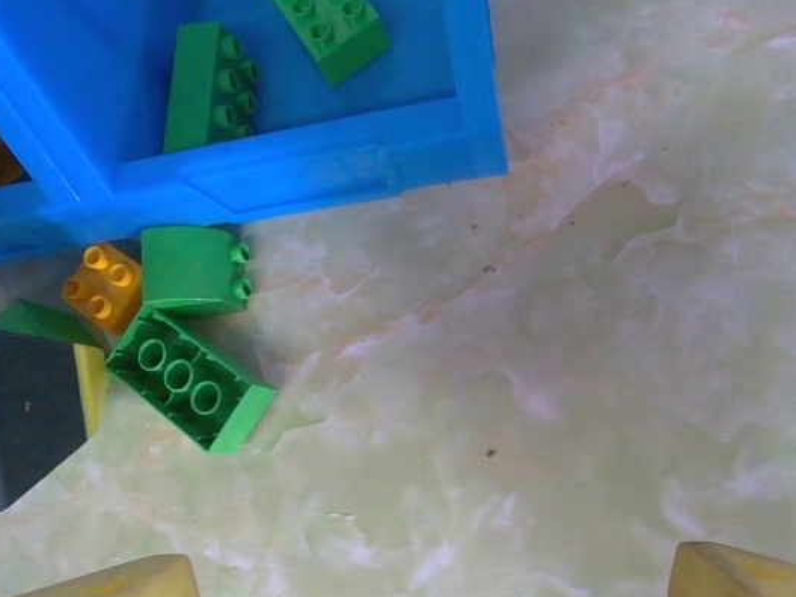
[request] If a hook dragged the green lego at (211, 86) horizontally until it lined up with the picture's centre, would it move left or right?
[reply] right
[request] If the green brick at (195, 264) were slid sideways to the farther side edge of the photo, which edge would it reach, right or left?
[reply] right
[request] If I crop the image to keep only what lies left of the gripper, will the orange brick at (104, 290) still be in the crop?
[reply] yes
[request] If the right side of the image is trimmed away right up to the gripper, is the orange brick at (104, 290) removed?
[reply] no
